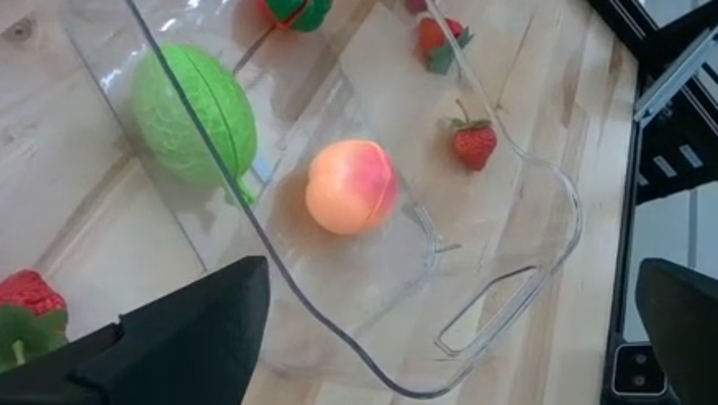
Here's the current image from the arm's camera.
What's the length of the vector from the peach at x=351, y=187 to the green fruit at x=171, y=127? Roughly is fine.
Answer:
0.09 m
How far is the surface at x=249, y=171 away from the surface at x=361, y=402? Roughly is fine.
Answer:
0.14 m
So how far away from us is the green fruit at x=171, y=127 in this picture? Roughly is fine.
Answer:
0.24 m
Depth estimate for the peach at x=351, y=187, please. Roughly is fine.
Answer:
0.29 m
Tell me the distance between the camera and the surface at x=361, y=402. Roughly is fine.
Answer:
0.30 m
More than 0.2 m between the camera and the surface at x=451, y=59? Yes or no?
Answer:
yes
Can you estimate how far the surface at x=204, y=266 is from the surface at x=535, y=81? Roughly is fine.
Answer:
0.36 m
